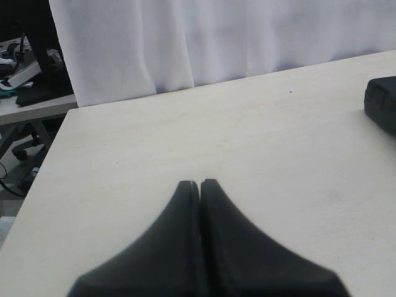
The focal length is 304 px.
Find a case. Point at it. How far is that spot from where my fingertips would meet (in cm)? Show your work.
Where the fingertips would meet: pixel (200, 215), depth ≈ 12.0 cm
Case: pixel (382, 103), depth ≈ 44.1 cm
Ahead = object depth - fingertip depth = 44.1 - 12.0 = 32.1 cm
Right of the fingertips ≈ 26.4 cm
Down from the fingertips ≈ -7.7 cm
Straight-line distance = √(ahead² + right² + down²) = √(32.1² + 26.4² + (-7.7)²) = 42.3 cm
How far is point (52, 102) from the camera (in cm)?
70.6
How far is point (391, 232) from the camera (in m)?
0.314
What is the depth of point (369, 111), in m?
0.483
